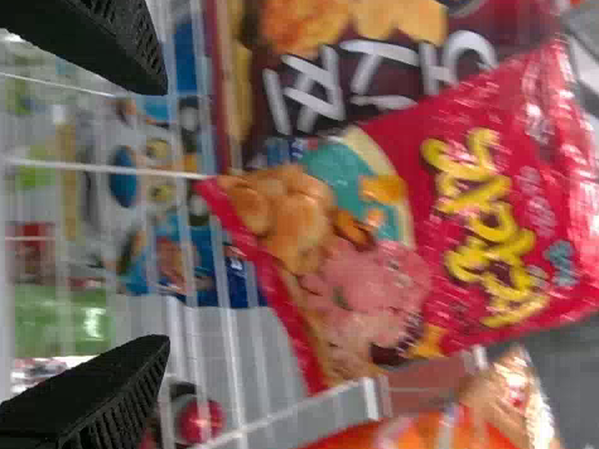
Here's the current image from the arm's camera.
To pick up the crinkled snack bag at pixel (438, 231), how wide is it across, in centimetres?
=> Approximately 15.9 cm.
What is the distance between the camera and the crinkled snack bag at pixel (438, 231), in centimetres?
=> 30.2 cm or so.
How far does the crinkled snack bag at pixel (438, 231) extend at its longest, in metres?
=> I'd put the crinkled snack bag at pixel (438, 231) at 0.228 m.
